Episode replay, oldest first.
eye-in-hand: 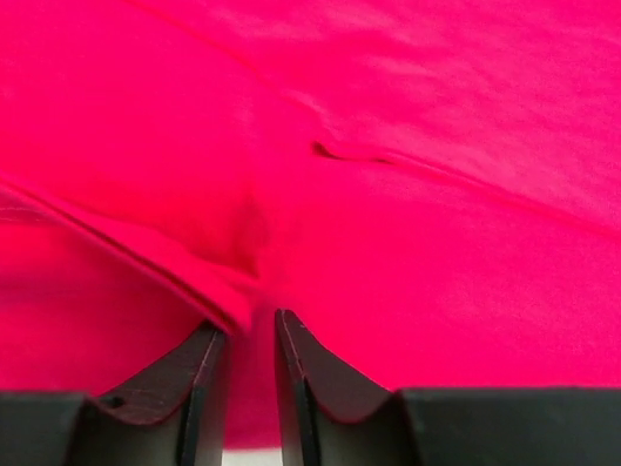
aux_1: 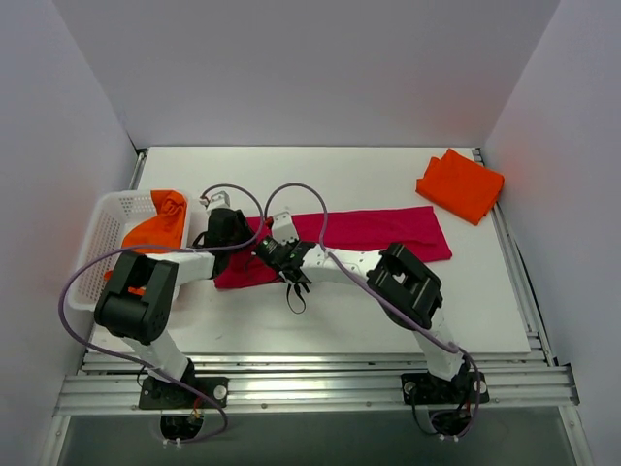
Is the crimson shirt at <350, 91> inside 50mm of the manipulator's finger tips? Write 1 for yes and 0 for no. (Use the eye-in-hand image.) 0
